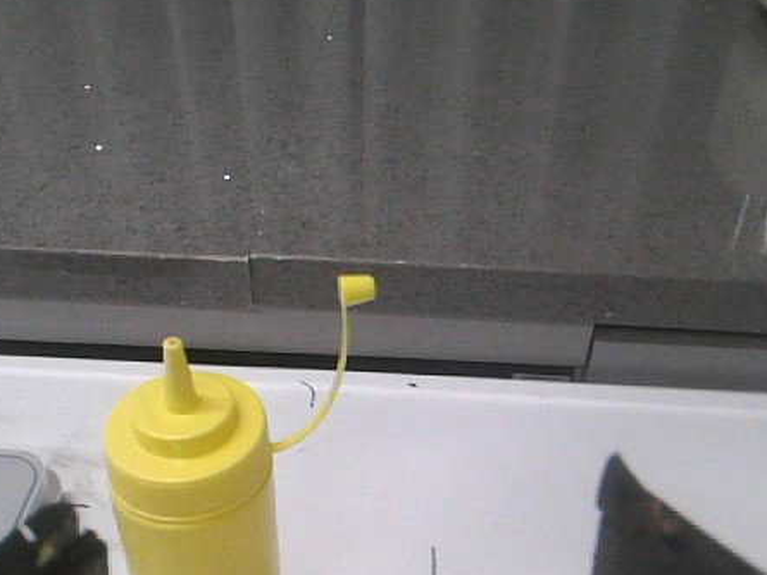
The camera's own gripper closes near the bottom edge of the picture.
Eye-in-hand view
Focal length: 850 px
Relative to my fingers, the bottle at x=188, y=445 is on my left.
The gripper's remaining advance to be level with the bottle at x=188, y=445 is 16 cm.
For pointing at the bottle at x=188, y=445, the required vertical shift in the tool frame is down.
